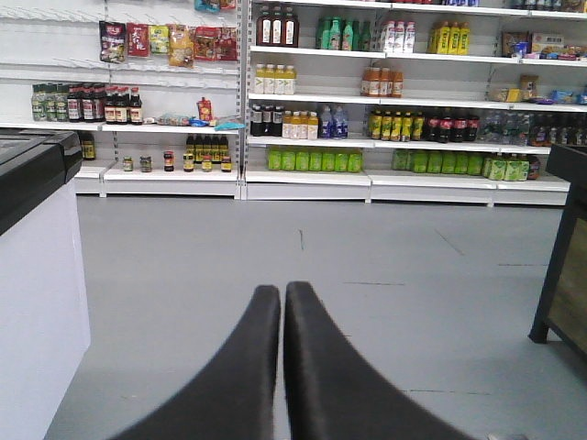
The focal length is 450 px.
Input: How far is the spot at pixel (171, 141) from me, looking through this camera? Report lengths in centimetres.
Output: 328.1 cm
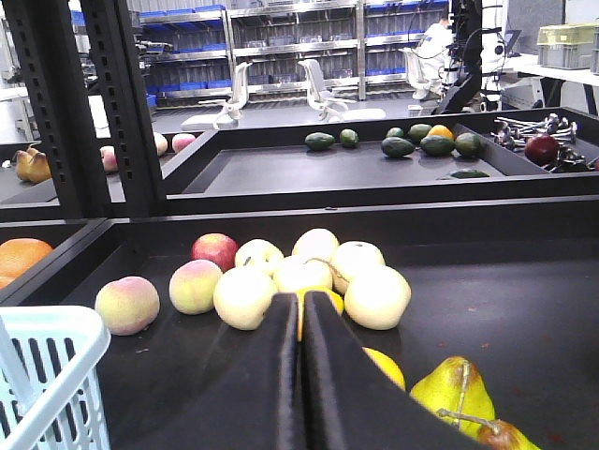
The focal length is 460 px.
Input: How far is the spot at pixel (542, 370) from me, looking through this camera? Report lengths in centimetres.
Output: 49.7 cm
